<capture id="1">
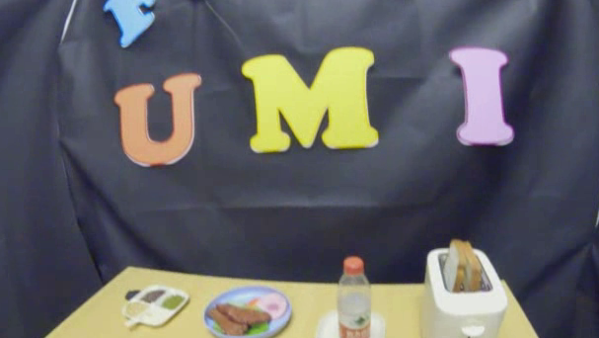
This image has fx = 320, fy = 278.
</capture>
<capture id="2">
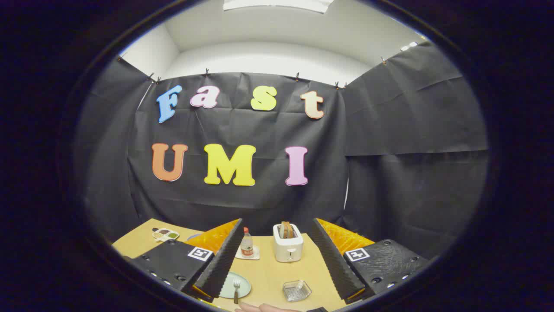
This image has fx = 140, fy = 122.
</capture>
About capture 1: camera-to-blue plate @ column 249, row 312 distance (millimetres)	637
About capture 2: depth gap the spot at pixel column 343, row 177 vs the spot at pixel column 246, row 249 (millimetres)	513
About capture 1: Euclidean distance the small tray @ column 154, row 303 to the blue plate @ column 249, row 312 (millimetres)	279
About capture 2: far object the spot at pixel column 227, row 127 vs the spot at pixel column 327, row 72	spot at pixel column 327, row 72
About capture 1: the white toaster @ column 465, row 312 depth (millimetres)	387
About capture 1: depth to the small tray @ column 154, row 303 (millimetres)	697
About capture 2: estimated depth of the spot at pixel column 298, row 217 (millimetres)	961
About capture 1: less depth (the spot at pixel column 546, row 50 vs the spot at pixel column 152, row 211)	spot at pixel column 546, row 50
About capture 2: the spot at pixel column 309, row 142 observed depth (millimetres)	1030
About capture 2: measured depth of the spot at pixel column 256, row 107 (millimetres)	1018
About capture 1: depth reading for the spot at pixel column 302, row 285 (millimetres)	797
